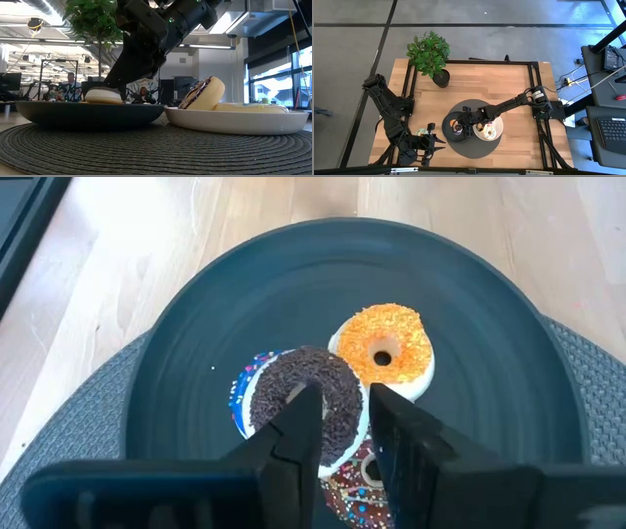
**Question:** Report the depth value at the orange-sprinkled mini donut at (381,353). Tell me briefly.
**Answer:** Looks like 14.5 cm.

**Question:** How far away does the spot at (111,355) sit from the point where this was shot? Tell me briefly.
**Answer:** The camera is 19.0 cm from the spot at (111,355).

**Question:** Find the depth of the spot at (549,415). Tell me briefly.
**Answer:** Estimated at 13.4 cm.

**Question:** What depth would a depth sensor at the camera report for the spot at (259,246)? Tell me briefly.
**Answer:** About 17.1 cm.

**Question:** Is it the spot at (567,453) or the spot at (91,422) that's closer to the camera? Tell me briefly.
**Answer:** The spot at (567,453) is in front.

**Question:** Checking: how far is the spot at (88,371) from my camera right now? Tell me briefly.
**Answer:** About 18.7 cm from the camera.

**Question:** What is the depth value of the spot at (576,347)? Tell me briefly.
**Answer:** 16.4 cm.

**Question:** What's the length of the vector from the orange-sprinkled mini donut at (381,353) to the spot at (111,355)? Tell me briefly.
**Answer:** Just about 16.0 cm.

